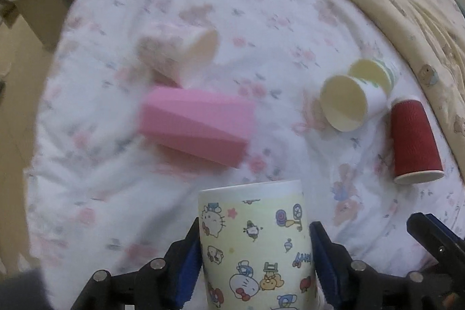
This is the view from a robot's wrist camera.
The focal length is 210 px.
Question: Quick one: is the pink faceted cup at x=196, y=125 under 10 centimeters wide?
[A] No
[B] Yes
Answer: B

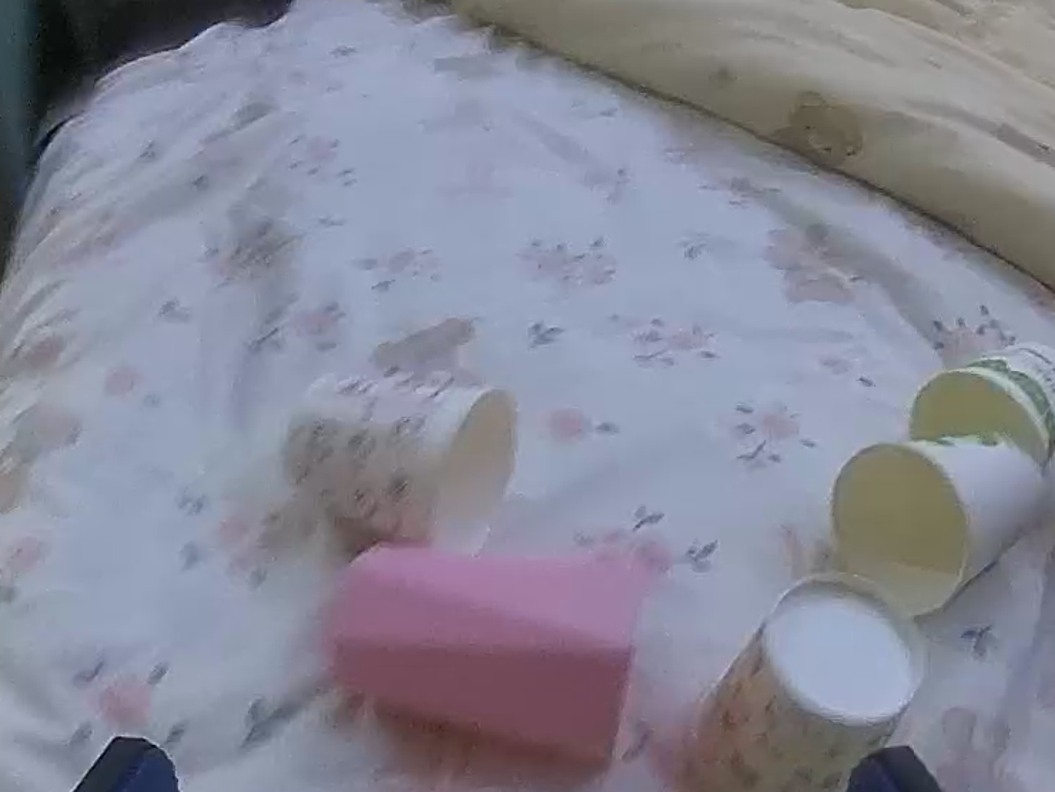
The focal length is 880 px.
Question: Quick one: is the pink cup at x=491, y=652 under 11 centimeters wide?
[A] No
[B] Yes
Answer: B

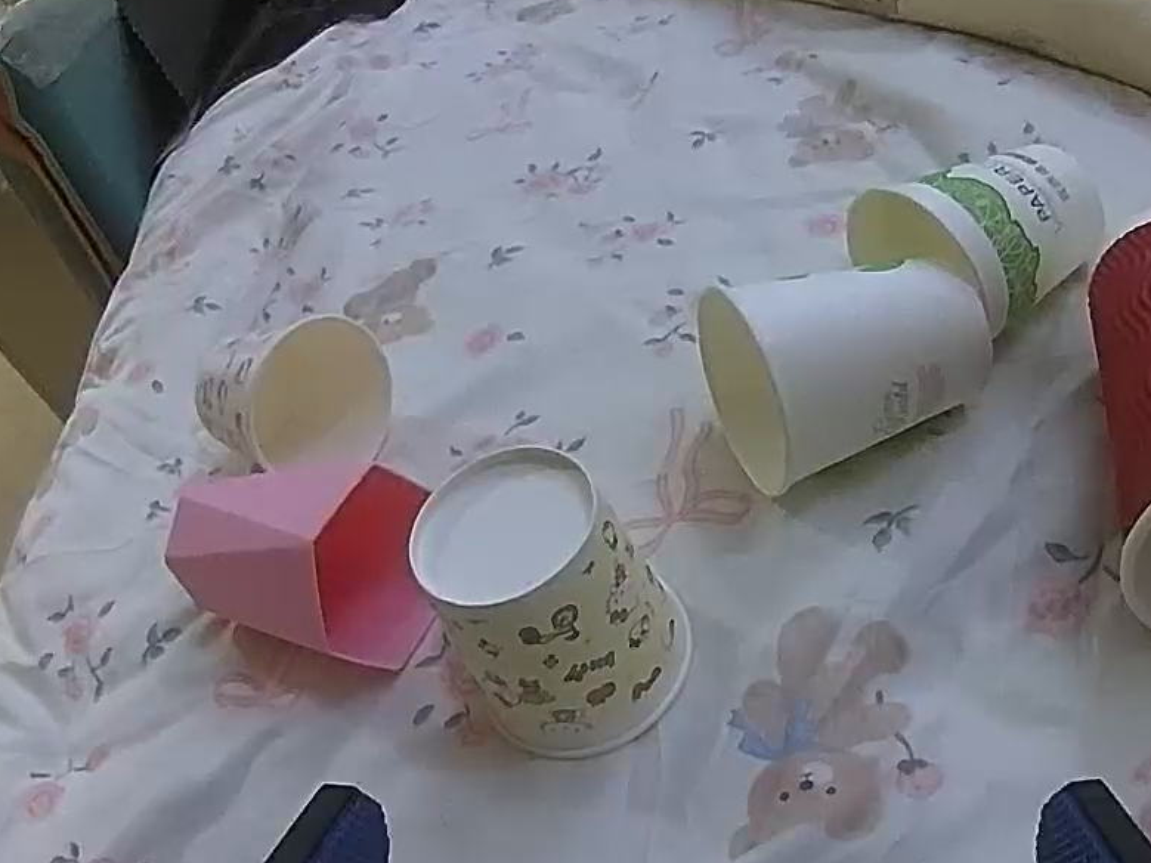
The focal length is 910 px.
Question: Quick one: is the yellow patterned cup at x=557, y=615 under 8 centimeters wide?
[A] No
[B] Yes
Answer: B

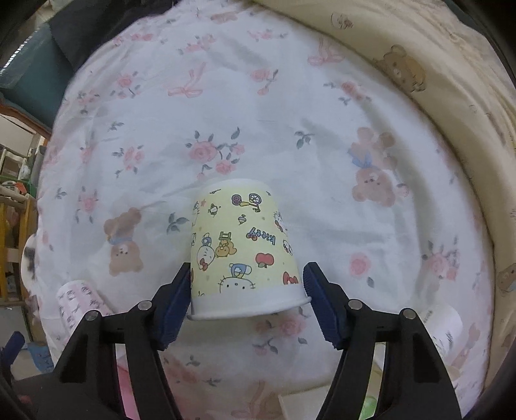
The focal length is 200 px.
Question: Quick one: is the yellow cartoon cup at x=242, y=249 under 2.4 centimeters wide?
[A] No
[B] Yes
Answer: A

